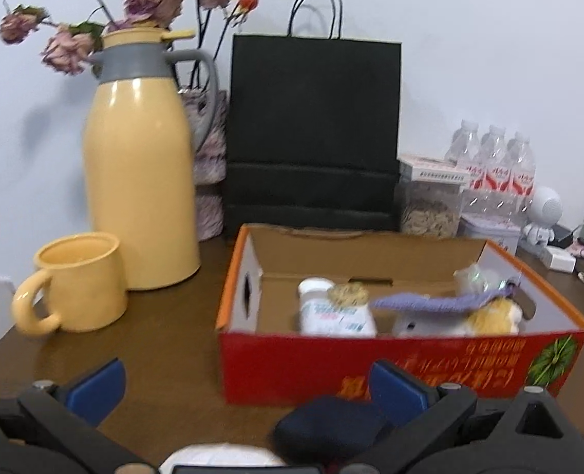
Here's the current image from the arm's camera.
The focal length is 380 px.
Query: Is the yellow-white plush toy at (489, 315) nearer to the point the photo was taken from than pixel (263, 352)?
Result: no
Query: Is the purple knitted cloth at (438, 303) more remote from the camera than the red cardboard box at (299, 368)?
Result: yes
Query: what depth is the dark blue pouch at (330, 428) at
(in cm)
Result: 21.0 cm
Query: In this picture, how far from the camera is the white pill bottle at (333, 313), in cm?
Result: 33.1 cm
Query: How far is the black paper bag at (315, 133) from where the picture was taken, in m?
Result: 0.559 m
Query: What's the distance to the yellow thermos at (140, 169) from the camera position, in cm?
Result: 40.0 cm
